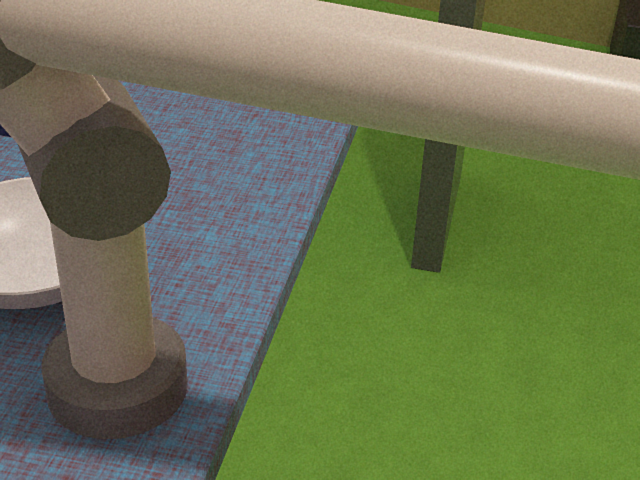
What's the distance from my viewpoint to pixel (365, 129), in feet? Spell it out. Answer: nine feet
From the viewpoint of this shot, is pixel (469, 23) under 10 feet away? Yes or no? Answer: yes
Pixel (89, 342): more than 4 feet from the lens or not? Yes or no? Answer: no
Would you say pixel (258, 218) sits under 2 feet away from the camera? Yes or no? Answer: no
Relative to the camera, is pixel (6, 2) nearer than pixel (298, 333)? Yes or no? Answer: yes
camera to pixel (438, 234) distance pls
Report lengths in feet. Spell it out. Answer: seven feet
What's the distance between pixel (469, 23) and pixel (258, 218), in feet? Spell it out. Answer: four feet
